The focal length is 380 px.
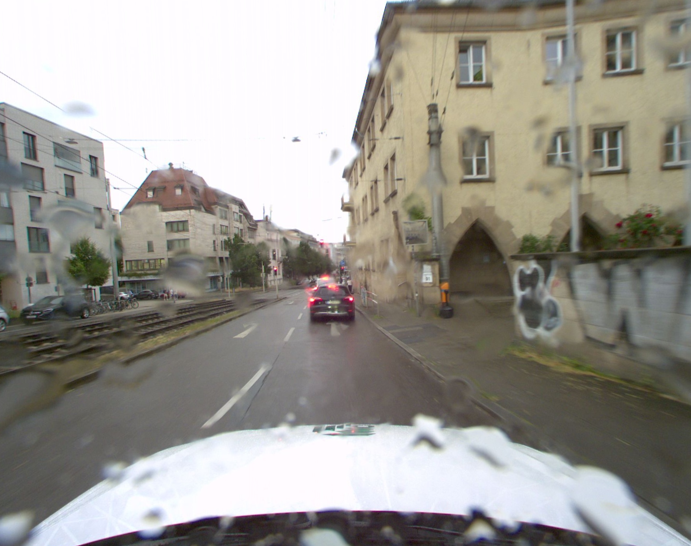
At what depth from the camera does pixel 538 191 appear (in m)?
16.1

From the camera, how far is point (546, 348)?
21.0 ft

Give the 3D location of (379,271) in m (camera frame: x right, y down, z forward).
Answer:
(2.14, -0.06, 24.12)

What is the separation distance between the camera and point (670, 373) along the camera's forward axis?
415 cm

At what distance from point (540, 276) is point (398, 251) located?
12268mm

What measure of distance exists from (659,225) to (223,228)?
71.5 m

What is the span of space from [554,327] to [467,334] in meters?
3.80

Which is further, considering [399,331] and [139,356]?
[399,331]

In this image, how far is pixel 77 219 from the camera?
3931cm

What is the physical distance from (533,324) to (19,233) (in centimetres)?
4186

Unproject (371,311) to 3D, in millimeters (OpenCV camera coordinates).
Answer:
(1185, 1815, 17626)

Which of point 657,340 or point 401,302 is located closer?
point 657,340

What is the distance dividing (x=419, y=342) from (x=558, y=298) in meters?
3.70

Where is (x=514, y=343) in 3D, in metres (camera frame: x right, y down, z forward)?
(3.31, 1.37, 7.41)

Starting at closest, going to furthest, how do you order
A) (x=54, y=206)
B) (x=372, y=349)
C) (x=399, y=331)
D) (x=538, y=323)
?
(x=538, y=323)
(x=372, y=349)
(x=399, y=331)
(x=54, y=206)

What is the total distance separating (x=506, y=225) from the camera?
16081 mm

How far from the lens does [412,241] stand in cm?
1395

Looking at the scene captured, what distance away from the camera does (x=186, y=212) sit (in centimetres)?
6500

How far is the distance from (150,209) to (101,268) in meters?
38.8

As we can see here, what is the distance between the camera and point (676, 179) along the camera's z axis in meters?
15.5

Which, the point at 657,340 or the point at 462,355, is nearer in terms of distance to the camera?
the point at 657,340

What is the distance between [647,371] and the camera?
4432mm

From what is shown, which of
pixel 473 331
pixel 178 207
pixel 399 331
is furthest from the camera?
pixel 178 207
